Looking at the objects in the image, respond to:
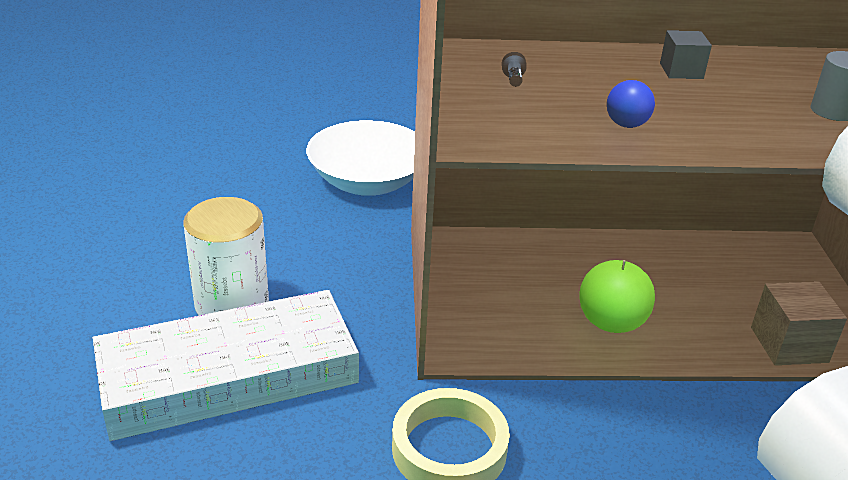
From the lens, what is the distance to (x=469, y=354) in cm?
87.2

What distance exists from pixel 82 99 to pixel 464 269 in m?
0.644

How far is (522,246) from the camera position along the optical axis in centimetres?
102.2

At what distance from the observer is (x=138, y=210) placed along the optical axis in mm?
1058

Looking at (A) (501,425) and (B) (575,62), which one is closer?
(A) (501,425)

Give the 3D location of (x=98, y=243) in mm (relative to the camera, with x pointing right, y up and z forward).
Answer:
(-359, -4, 1003)

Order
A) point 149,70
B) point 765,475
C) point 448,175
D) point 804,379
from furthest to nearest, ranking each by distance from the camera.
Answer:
point 149,70
point 448,175
point 804,379
point 765,475

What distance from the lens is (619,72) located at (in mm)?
865

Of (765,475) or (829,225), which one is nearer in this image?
(765,475)

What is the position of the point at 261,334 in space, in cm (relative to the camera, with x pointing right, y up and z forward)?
(-14.9, -8.7, 83.4)

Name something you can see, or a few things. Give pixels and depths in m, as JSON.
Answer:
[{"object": "cube", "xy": [685, 54], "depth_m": 0.845}, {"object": "ball", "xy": [630, 103], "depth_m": 0.747}]

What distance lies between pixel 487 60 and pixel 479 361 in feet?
0.947

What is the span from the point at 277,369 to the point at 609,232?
1.459 ft

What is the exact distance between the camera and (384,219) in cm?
106.5

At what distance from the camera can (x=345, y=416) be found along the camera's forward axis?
80.8 cm

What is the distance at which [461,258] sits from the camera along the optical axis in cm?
99.9

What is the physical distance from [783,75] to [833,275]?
257 mm

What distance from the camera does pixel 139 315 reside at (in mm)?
907
